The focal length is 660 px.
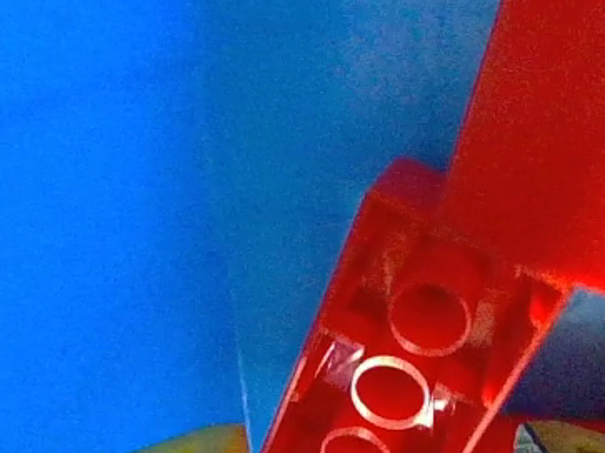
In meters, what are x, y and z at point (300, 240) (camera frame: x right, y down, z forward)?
(0.000, 0.003, 0.126)

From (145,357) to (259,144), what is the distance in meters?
0.042

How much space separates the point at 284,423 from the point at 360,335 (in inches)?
1.03

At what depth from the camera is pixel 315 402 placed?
12.0 centimetres

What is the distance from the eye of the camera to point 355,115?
0.113 m

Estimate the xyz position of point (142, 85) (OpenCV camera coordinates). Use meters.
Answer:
(-0.025, -0.022, 0.105)

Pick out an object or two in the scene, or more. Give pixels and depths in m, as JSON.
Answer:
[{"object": "upside-down red brick", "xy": [405, 385], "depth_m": 0.107}]

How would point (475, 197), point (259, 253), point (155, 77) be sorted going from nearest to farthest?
point (475, 197), point (155, 77), point (259, 253)

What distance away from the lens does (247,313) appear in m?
0.137

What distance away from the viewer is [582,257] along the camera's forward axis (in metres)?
0.080

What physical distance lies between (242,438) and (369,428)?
0.028m

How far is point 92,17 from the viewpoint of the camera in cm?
9.4

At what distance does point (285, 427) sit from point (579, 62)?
0.081m

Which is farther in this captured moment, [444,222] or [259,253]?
[259,253]

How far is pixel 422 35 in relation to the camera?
4.07 inches

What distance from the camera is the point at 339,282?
10.3 cm

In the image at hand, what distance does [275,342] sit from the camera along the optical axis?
0.451 feet

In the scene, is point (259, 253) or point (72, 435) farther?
point (259, 253)
